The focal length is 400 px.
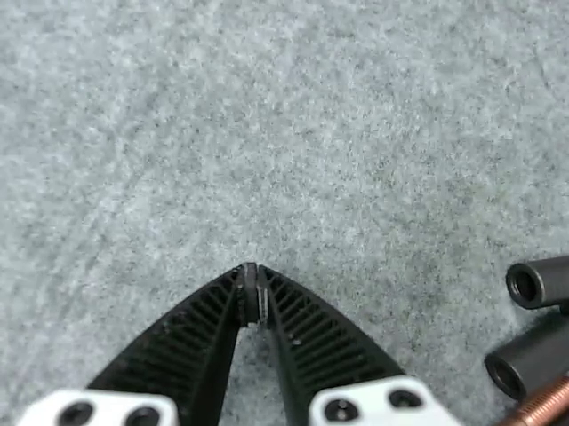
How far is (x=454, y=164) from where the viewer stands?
6.31 inches

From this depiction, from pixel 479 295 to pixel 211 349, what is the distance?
11.0 cm

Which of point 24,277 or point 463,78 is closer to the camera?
point 24,277

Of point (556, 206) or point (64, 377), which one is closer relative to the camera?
point (64, 377)

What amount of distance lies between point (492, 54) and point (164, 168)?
14.1 centimetres

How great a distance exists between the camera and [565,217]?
0.161 m

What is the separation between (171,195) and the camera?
0.143 metres

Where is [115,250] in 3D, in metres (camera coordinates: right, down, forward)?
(-0.054, 0.014, 0.137)

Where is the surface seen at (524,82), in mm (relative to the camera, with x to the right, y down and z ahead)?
(104, -52, 169)

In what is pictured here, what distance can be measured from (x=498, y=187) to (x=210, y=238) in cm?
11.4

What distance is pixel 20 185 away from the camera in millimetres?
136

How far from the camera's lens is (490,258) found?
156mm

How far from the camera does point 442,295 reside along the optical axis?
0.151 meters

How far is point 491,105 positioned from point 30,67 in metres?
0.175

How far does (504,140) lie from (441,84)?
0.034m

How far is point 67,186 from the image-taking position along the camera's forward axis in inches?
5.43

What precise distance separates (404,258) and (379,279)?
0.013m

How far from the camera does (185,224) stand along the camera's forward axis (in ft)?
0.465

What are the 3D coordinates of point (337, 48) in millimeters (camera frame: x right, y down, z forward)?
(25, -63, 159)

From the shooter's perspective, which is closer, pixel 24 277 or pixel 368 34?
pixel 24 277

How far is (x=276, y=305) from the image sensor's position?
10.9 centimetres
